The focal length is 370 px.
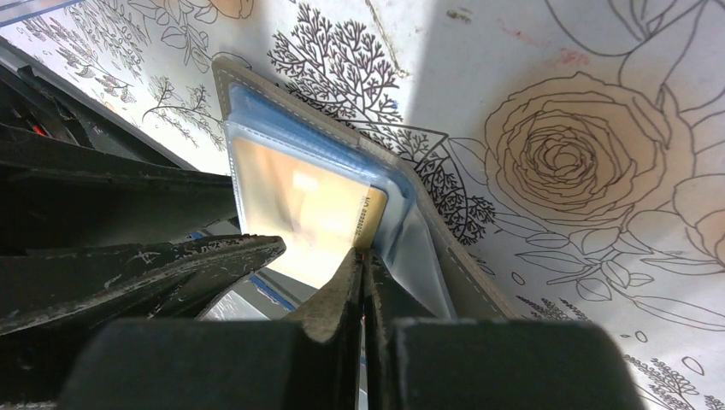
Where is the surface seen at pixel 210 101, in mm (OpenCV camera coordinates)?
(-64, -45, 152)

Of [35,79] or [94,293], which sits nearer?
[94,293]

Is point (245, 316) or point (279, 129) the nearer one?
point (279, 129)

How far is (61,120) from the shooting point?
11.10 inches

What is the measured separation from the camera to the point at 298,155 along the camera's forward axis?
12.1 centimetres

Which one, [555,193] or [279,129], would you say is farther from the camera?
[279,129]

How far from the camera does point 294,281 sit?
9.26 inches

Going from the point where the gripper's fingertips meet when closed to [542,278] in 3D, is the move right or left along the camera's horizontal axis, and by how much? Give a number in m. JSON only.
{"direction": "right", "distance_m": 0.053}

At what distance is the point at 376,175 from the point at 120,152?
24.2 centimetres

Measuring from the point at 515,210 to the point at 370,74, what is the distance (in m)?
0.053

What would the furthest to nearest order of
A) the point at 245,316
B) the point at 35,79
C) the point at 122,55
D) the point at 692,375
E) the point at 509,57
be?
the point at 245,316, the point at 35,79, the point at 122,55, the point at 692,375, the point at 509,57

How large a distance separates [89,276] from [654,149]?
5.16 inches

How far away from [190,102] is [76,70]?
116mm

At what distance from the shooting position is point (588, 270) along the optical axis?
97 millimetres

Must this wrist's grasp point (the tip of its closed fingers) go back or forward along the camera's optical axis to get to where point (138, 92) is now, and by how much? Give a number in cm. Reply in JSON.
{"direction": "forward", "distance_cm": 3.8}

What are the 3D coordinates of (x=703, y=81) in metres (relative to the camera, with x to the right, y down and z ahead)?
(0.055, -0.021, 0.060)

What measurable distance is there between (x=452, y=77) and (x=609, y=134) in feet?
0.113

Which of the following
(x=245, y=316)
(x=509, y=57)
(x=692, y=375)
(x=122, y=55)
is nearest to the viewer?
(x=509, y=57)

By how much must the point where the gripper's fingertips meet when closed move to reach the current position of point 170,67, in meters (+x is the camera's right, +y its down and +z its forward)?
(-0.081, -0.078, 0.004)

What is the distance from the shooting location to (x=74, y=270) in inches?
3.61

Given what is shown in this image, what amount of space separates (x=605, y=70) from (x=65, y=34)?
0.815ft

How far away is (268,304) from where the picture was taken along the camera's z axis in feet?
0.920

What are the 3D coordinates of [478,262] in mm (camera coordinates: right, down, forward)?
(37, 17, 120)

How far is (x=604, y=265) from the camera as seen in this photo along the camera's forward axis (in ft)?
0.307

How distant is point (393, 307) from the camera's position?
8.5 centimetres

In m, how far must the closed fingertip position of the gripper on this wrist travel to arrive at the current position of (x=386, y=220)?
0.029

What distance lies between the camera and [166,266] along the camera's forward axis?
0.109 meters
